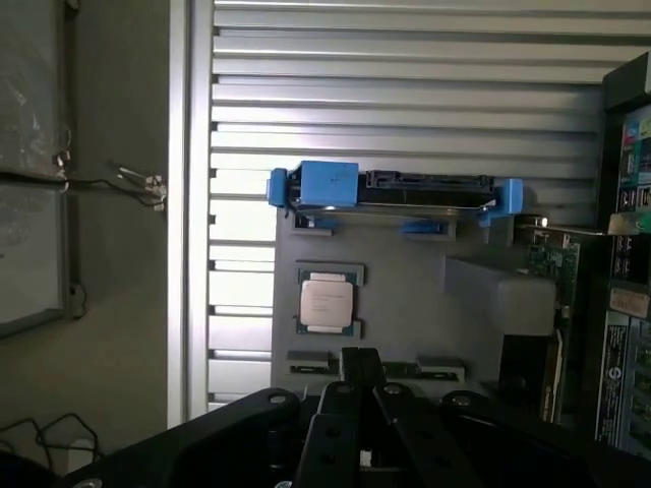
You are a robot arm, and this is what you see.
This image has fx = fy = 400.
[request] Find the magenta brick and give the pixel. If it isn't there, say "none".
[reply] none
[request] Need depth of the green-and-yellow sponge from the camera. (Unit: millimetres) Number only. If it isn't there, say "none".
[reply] none
[request] Find the cpu and give the pixel. If it isn't there, say "none".
[reply] x=326, y=301
